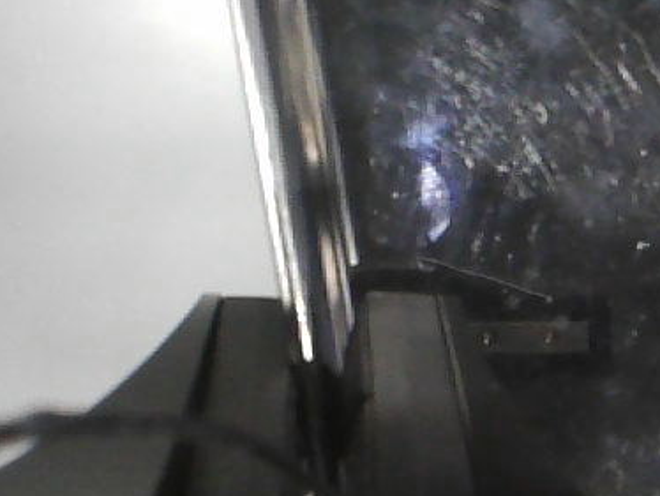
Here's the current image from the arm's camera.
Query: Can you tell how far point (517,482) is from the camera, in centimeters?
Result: I'd say 8.4 centimeters.
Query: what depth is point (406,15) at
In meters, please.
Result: Looks like 0.183 meters.
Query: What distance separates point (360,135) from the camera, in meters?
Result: That's 0.188 meters.
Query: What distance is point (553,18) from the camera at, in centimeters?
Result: Close to 18.5 centimeters.
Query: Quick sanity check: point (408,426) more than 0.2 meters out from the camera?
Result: No.
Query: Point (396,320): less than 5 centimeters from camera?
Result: No.
